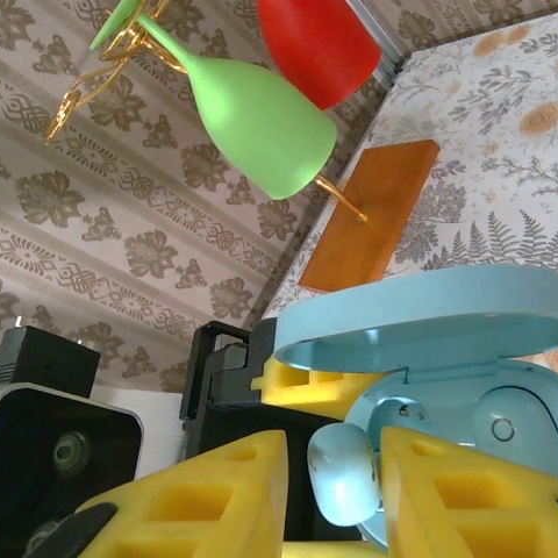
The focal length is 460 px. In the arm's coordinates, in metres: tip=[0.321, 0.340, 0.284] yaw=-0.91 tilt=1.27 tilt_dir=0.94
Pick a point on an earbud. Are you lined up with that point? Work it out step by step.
Earbud: pixel (343, 465)
Spot straight below the gripper: (335, 451)
Gap right in the picture ≈ 0.003 m
Gap up in the picture ≈ -0.003 m
Picture right, in the arm's axes = (cos(yaw), sin(yaw)) = (cos(-0.91), sin(-0.91)) = (0.614, -0.790)
Picture up, in the arm's axes = (-sin(yaw), cos(yaw)) = (0.790, 0.614)
Move = gap right · picture right + gap up · picture up = 0.003 · (0.614, -0.790) + (-0.003) · (0.790, 0.614) = (-0.001, -0.004) m
Target = tip + move = (0.321, 0.340) + (-0.001, -0.004) = (0.320, 0.336) m
Length of the move = √((-0.001)² + (-0.004)²) = 0.004 m
Lined up (within 0.02 m)? 0.004 < 0.02, so yes
